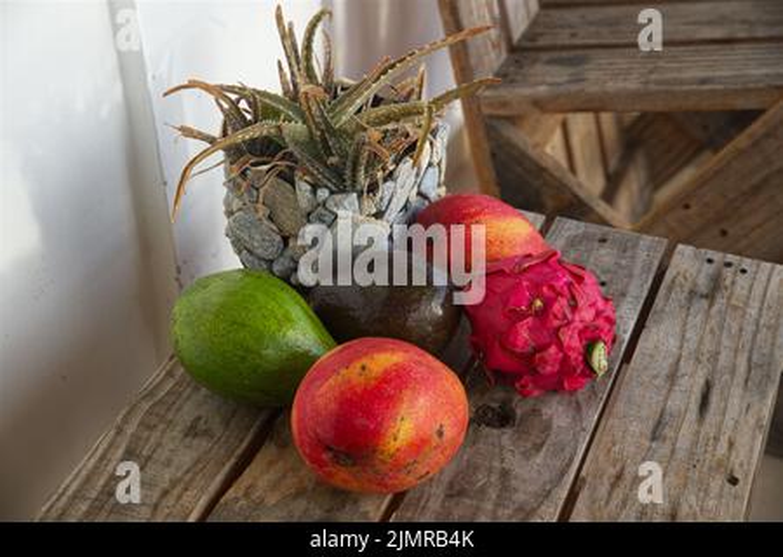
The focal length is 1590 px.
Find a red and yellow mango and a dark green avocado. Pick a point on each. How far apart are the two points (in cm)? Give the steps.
Red and yellow mango: at (378, 416), depth ≈ 97.7 cm
Dark green avocado: at (388, 312), depth ≈ 108.2 cm
Difference across the image ≈ 6.2 cm
Depth difference = 108.2 − 97.7 = 10.5 cm
Distance = √(difference across the image² + depth difference²) = √(6.2² + 10.5²) = 12.2 cm
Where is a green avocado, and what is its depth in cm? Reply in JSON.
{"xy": [247, 336], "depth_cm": 104.6}
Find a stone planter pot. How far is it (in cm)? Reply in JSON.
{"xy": [310, 202], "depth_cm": 111.0}
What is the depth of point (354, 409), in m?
0.978
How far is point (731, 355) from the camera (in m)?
1.150
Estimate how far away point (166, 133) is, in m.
1.239
